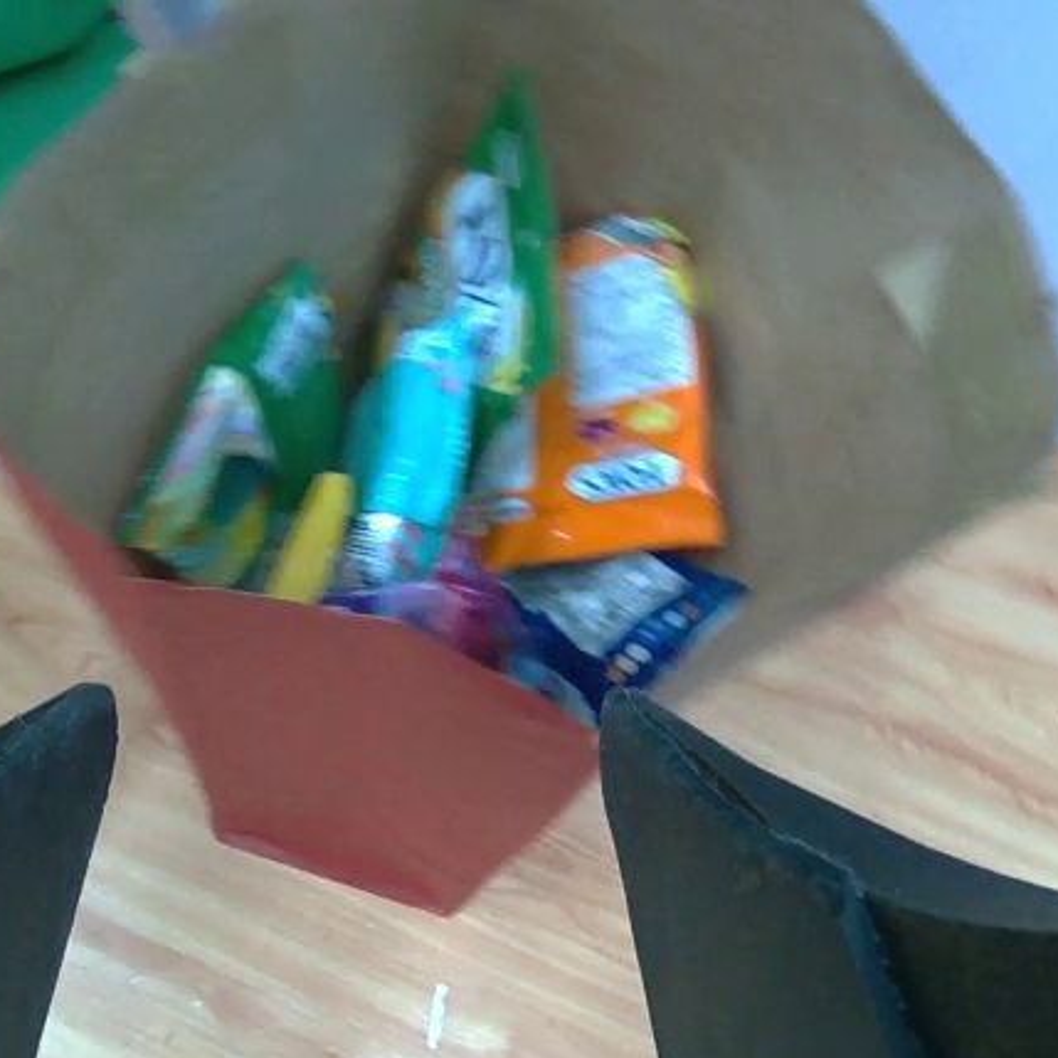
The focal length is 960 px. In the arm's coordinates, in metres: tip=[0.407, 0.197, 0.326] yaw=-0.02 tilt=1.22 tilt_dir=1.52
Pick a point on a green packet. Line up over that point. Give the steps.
Green packet: at (233, 420)
Spot straight below the gripper: (328, 847)
Offset right in the picture ~ -0.039 m
Offset up in the picture ~ 0.141 m
Picture right, in the arm's axes = (cos(yaw), sin(yaw)) = (cos(-0.02), sin(-0.02)) = (1.000, -0.020)
Picture up, in the arm's axes = (-sin(yaw), cos(yaw)) = (0.020, 1.000)
Move = offset right * picture right + offset up * picture up = -0.039 * (1.000, -0.020) + 0.141 * (0.020, 1.000) = (-0.036, 0.142) m
New position = tip + move = (0.407, 0.197) + (-0.036, 0.142) = (0.371, 0.339) m
Distance to move = sqrt((-0.036)**2 + 0.142**2) = 0.146 m
Lined up to begin with (within 0.02 m)? 0.146 >= 0.02, so no
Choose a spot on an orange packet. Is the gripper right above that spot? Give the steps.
Orange packet: at (625, 408)
Spot straight below the gripper: (328, 847)
Offset right in the picture ~ 0.115 m
Offset up in the picture ~ 0.169 m
Picture right, in the arm's axes = (cos(yaw), sin(yaw)) = (cos(-0.02), sin(-0.02)) = (1.000, -0.020)
Picture up, in the arm's axes = (-sin(yaw), cos(yaw)) = (0.020, 1.000)
Move = offset right * picture right + offset up * picture up = 0.115 * (1.000, -0.020) + 0.169 * (0.020, 1.000) = (0.118, 0.167) m
New position = tip + move = (0.407, 0.197) + (0.118, 0.167) = (0.525, 0.364) m
Distance to move = sqrt(0.118**2 + 0.167**2) = 0.204 m
Lined up (within 0.02 m)? 0.204 >= 0.02, so no
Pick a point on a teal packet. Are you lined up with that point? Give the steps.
Teal packet: at (415, 445)
Spot straight below the gripper: (328, 847)
Offset right in the picture ~ 0.026 m
Offset up in the picture ~ 0.133 m
Picture right, in the arm's axes = (cos(yaw), sin(yaw)) = (cos(-0.02), sin(-0.02)) = (1.000, -0.020)
Picture up, in the arm's axes = (-sin(yaw), cos(yaw)) = (0.020, 1.000)
Move = offset right * picture right + offset up * picture up = 0.026 * (1.000, -0.020) + 0.133 * (0.020, 1.000) = (0.029, 0.132) m
New position = tip + move = (0.407, 0.197) + (0.029, 0.132) = (0.436, 0.329) m
Distance to move = sqrt(0.029**2 + 0.132**2) = 0.135 m
Lined up (within 0.02 m)? 0.135 >= 0.02, so no
